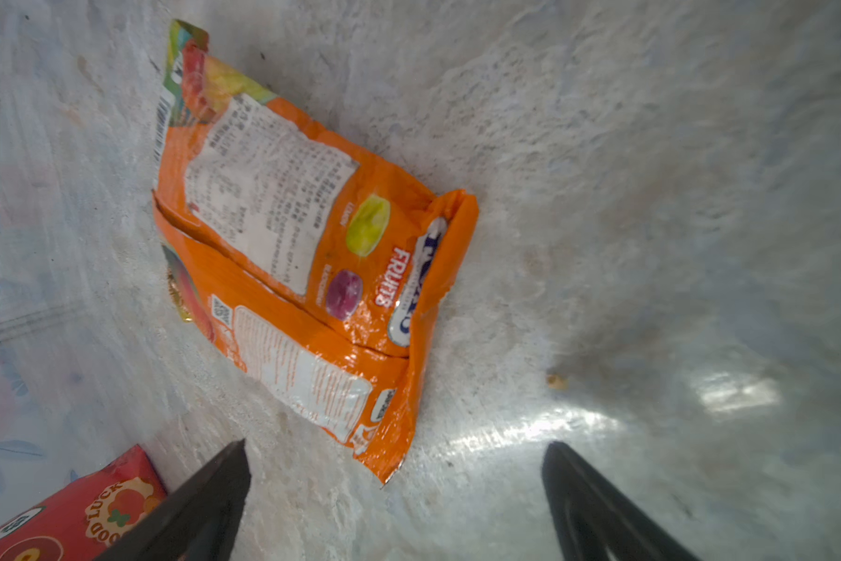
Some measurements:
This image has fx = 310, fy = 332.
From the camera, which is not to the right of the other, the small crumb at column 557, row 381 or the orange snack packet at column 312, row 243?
the orange snack packet
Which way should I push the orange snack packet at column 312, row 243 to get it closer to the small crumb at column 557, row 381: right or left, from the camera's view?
right
